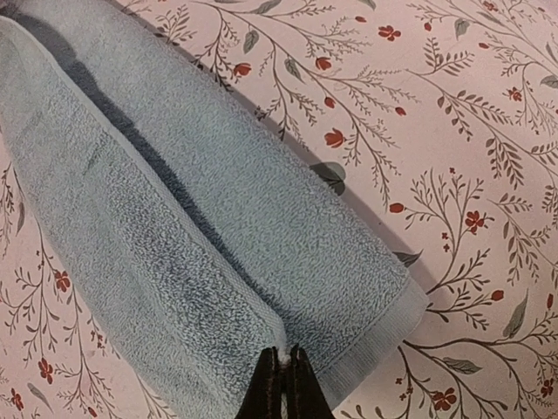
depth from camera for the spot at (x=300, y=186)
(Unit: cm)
The distance from the camera to the spot at (x=300, y=186) is 13 centimeters.
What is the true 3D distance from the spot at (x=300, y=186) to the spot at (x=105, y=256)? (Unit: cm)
The spot at (x=300, y=186) and the spot at (x=105, y=256) are 12 centimeters apart.
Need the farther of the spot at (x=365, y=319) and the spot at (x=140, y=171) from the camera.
Of the spot at (x=365, y=319) and the spot at (x=140, y=171), the more distant from the viewpoint is the spot at (x=140, y=171).
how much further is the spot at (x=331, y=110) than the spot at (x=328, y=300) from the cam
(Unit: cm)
The depth gap between the spot at (x=328, y=300) and the farther spot at (x=331, y=110) is 5 centimeters.
